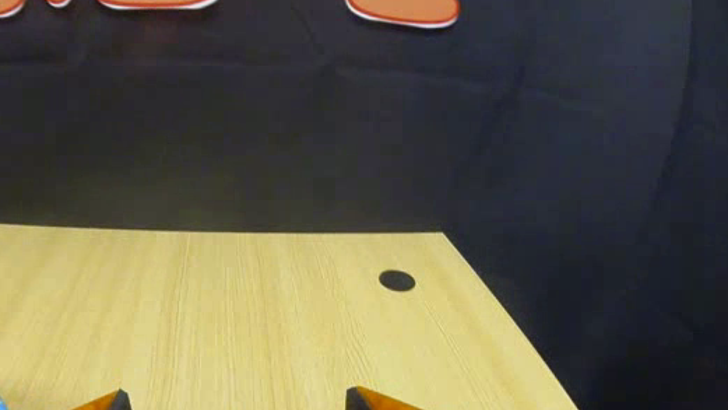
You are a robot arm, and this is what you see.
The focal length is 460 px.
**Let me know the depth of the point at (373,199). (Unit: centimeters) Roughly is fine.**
70 centimeters.

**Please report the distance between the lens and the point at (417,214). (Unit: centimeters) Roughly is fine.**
74 centimeters.

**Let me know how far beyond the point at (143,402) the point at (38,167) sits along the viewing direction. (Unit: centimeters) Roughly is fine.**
18 centimeters.

